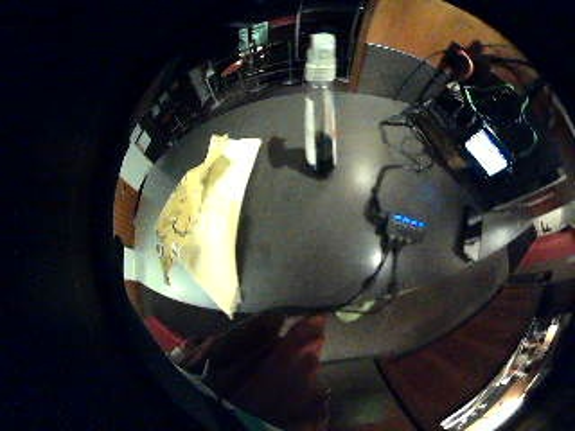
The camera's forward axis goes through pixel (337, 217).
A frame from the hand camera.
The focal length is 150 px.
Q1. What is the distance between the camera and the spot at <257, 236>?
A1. 0.245 metres.

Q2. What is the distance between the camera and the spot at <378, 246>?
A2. 0.250 metres.

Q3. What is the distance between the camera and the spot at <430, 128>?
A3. 0.343 metres.

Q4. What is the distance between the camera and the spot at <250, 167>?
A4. 0.265 metres.

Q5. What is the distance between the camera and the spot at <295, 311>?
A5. 0.210 metres.

